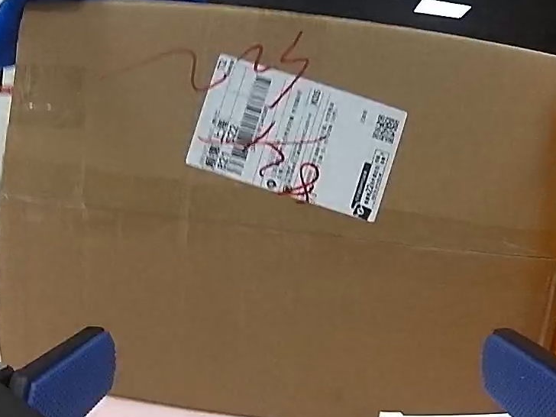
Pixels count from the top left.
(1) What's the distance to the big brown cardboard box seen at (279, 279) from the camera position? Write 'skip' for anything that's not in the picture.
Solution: Roughly 37.5 centimeters
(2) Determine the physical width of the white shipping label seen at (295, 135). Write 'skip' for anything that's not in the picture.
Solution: Roughly 7.6 centimeters
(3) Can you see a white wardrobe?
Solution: No
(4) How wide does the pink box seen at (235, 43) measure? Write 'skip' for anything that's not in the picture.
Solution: skip
